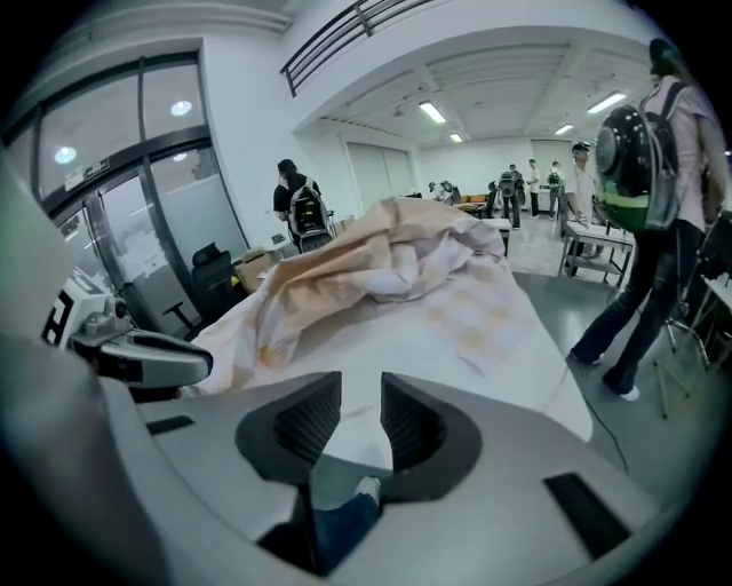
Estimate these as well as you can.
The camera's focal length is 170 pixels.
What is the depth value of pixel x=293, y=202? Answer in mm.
Approximately 1376 mm.
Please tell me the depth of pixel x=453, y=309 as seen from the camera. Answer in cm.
Pixel x=453, y=309 sits about 25.2 cm away.
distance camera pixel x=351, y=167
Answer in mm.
About 3088 mm from the camera.
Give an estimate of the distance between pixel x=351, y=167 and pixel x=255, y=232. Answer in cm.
It's about 234.4 cm.
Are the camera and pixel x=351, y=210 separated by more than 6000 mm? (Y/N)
N
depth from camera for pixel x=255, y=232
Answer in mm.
Looks like 2038 mm.
